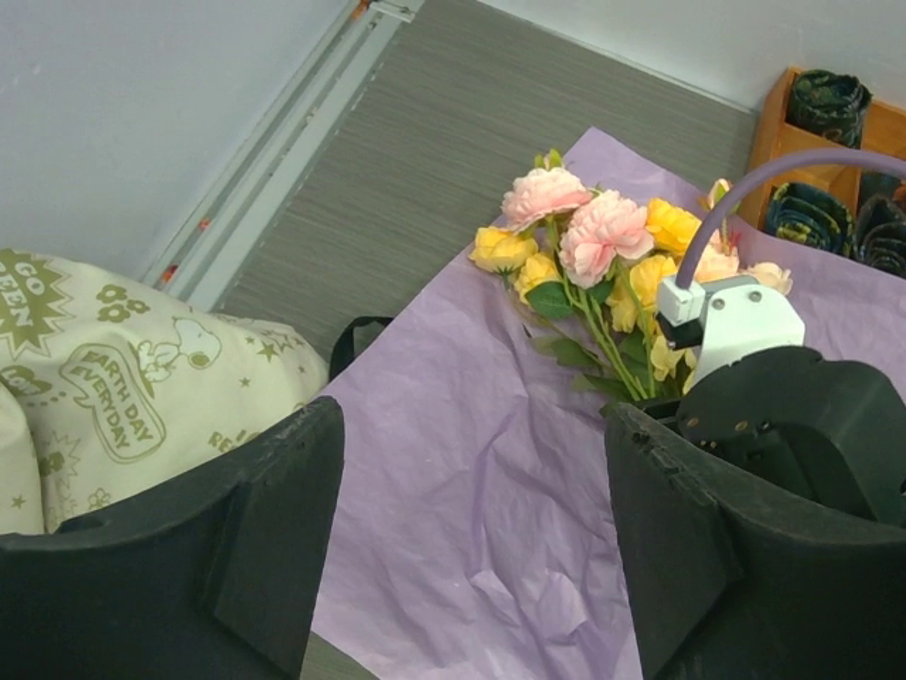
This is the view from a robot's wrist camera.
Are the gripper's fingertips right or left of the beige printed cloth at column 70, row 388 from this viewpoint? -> right
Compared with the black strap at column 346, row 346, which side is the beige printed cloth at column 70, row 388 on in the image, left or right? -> left
